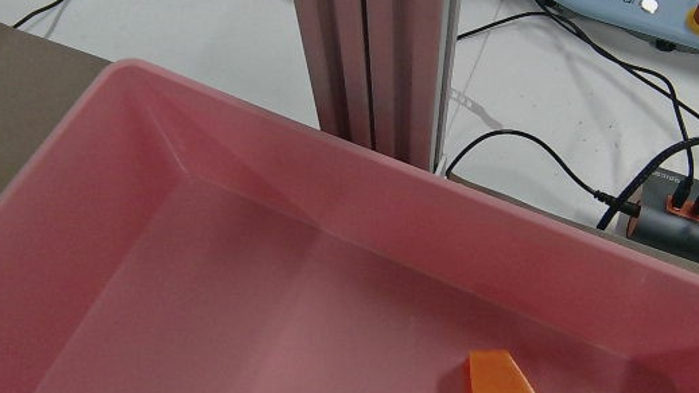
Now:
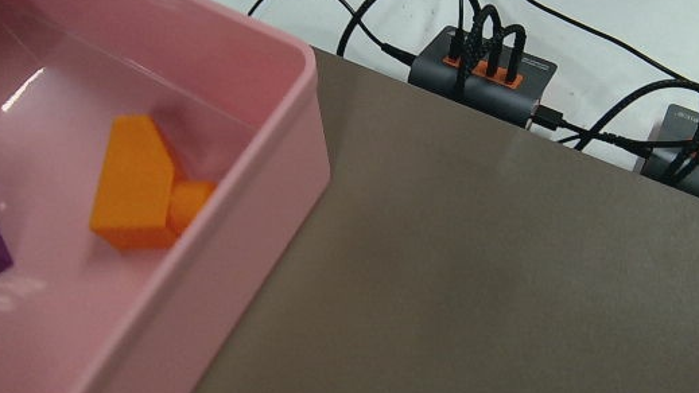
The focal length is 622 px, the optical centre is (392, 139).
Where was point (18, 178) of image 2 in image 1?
out of view
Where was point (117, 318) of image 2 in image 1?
out of view
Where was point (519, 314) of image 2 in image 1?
out of view
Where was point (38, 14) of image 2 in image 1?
[288, 210]
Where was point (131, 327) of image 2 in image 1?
out of view
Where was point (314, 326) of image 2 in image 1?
out of view
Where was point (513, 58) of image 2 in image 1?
out of view
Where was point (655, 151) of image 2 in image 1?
out of view
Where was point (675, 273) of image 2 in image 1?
out of view
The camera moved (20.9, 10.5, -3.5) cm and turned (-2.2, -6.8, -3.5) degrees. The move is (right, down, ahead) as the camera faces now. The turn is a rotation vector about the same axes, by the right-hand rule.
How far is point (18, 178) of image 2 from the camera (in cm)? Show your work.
In image 1: out of view, so can't triangulate
Estimated depth ≈ 35.1 cm
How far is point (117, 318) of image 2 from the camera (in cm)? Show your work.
In image 1: out of view, so can't triangulate
Estimated depth ≈ 30.8 cm
